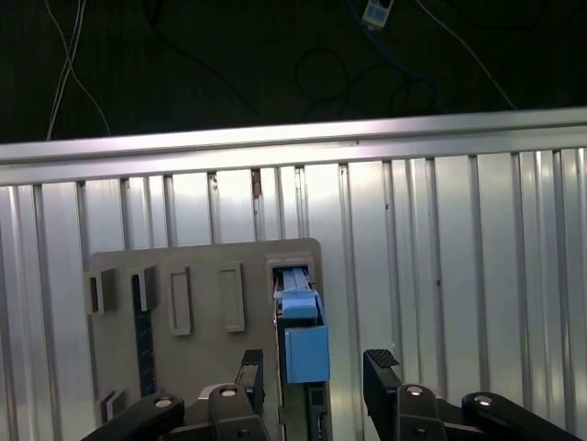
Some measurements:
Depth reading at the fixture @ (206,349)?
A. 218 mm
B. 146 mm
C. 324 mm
C.

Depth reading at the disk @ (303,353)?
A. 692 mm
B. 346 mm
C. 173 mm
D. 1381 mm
C.

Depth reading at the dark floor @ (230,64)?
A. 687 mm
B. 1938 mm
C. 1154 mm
C.

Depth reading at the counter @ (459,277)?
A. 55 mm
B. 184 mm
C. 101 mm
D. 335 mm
D.

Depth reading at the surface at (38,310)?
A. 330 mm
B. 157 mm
A.

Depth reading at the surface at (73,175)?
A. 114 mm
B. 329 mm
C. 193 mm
B.

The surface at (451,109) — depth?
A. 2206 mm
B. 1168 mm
B.

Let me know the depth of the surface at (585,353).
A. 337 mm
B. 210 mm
A.

